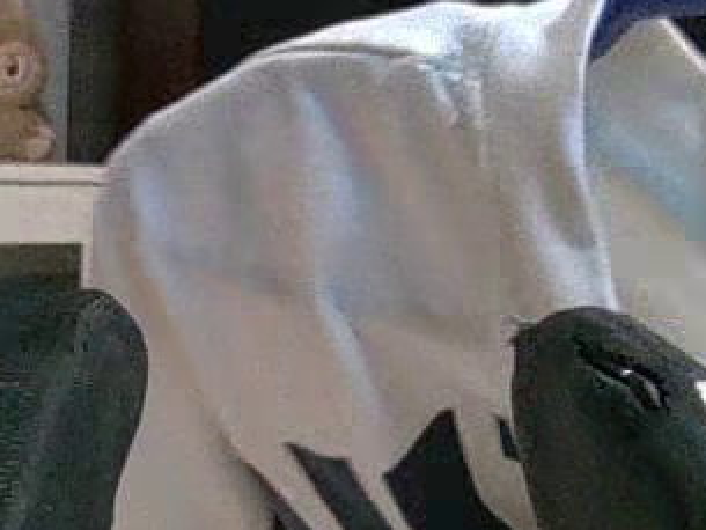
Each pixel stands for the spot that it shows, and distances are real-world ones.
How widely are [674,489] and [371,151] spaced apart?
139mm

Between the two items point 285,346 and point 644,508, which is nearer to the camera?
point 644,508

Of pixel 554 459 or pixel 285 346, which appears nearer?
pixel 554 459

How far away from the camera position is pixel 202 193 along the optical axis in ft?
0.746

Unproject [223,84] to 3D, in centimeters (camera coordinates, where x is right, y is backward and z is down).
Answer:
(-3.1, -22.2, -4.2)

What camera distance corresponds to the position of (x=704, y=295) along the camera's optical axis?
19.1 cm

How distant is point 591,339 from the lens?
0.091 m

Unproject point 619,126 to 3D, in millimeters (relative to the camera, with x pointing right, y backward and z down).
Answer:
(51, -190, -27)

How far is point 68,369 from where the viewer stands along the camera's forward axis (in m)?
0.079

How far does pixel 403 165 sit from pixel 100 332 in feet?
0.380

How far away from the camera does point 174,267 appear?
9.15 inches

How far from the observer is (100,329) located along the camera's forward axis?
0.302 feet

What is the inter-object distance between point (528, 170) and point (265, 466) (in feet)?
0.352

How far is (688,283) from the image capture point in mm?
191

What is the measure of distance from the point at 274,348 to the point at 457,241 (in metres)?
0.056

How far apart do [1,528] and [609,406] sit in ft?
0.165

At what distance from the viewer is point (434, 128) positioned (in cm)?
19.1

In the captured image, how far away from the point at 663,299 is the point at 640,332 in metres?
0.104

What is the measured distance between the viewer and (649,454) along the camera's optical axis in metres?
0.075

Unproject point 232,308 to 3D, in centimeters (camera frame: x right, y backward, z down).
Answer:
(-2.9, -22.7, 1.1)
